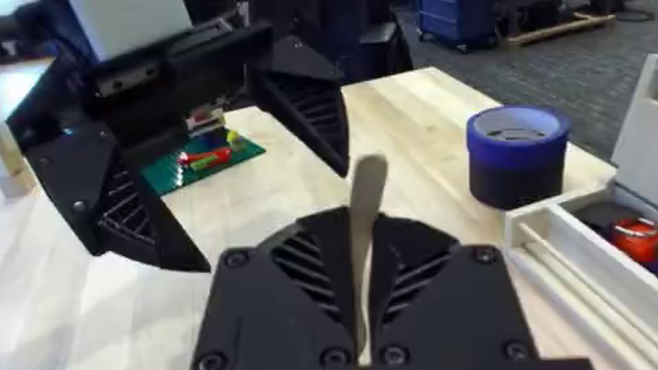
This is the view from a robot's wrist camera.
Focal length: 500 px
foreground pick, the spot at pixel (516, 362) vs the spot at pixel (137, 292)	the spot at pixel (516, 362)
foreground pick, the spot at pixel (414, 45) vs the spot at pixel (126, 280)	the spot at pixel (126, 280)
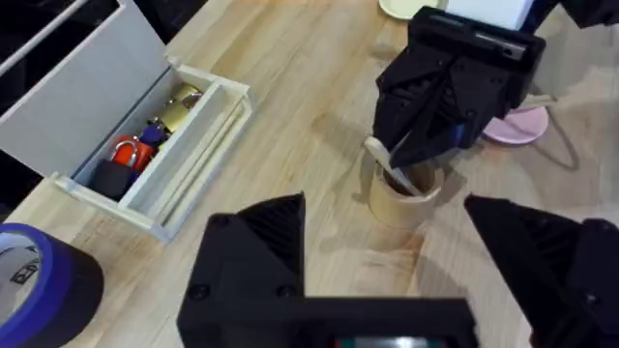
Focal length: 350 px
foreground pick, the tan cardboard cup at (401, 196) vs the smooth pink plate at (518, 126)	the tan cardboard cup
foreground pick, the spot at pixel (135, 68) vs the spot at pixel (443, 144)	the spot at pixel (443, 144)
